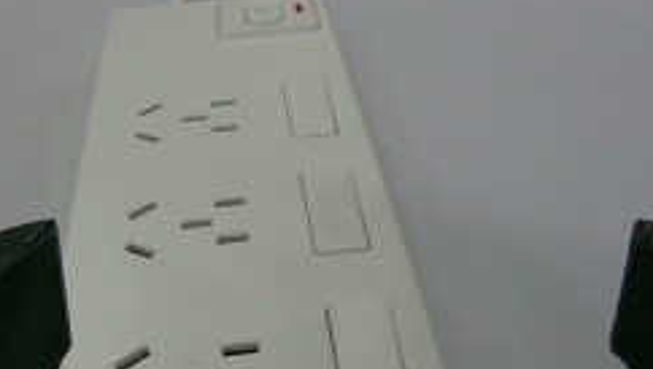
Query: Which is the more faraway one, the spot at <492, 133> or the spot at <195, 292>?
Result: the spot at <492, 133>
Query: In this picture, how far from the camera is the spot at <341, 25>? Report lengths in mm.
Result: 265 mm
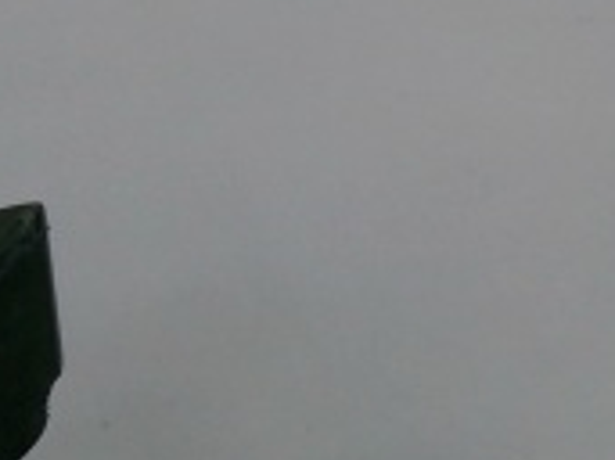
Query: In this picture, how far from the camera is the spot at <109, 213>? Report lengths in mm.
Result: 249 mm
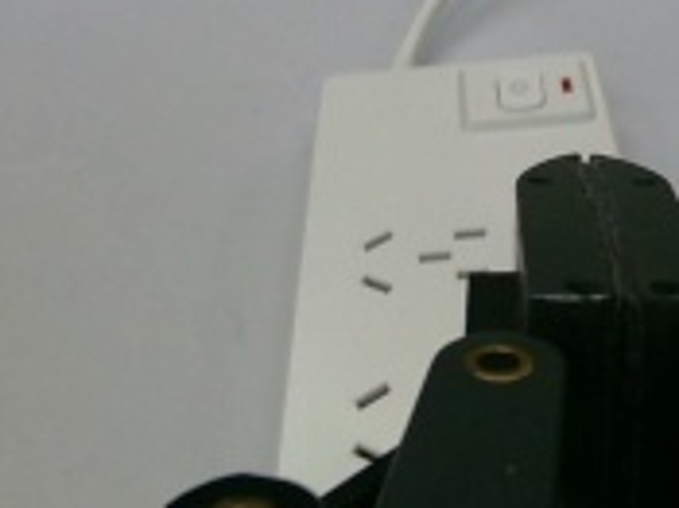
Query: In this picture, how far from the camera is the spot at <653, 436>? Report lengths in mm.
Result: 75 mm
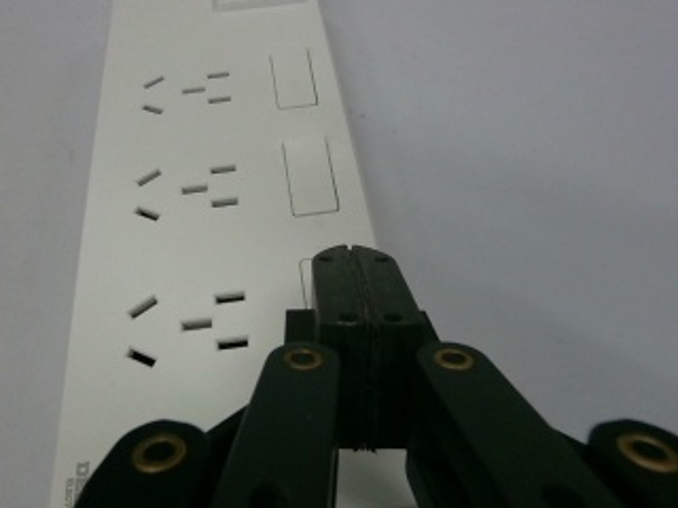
Query: In this picture, how far from the camera is the spot at <111, 403>? Report lengths in mm.
Result: 86 mm
